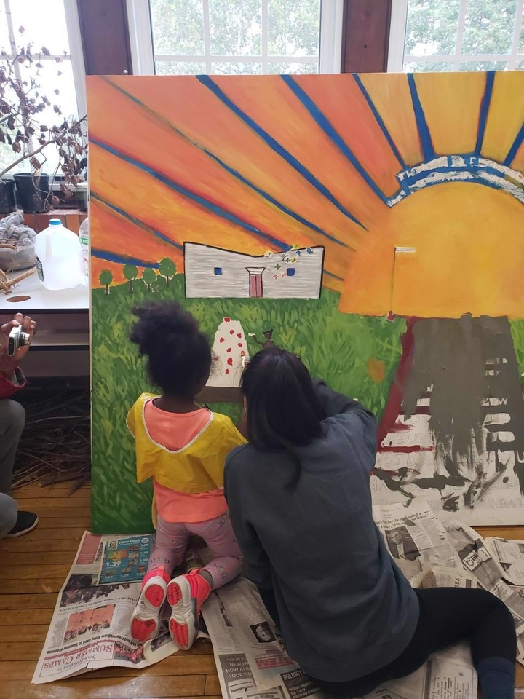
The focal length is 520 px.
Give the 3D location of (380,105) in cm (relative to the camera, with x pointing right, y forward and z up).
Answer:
(30, 130, 61)

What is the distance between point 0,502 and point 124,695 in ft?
1.76

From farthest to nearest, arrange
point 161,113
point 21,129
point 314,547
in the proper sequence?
point 21,129 > point 161,113 > point 314,547

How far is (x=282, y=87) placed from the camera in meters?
1.28

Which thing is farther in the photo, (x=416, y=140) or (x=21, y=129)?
(x=21, y=129)

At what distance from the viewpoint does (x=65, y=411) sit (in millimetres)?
2154

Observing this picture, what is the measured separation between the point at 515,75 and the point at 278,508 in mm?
1201

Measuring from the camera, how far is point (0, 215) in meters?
2.07

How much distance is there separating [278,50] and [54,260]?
1.27 meters

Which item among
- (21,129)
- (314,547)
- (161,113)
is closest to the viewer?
(314,547)

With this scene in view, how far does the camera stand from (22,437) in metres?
2.01

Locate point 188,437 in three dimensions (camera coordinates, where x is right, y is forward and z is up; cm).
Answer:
(-18, 125, -21)

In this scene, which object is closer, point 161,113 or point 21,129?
point 161,113

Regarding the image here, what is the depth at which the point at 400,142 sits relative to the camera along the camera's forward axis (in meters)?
1.31

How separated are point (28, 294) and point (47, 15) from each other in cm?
122

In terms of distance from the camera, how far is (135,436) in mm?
1314

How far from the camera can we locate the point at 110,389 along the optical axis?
143 cm

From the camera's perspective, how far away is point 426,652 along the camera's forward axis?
1.07m

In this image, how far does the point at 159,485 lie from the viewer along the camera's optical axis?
137 cm

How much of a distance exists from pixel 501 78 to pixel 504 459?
103cm

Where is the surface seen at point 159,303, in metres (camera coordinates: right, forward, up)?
(-0.26, 1.33, 0.12)

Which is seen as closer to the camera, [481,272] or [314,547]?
[314,547]

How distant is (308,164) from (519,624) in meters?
1.23
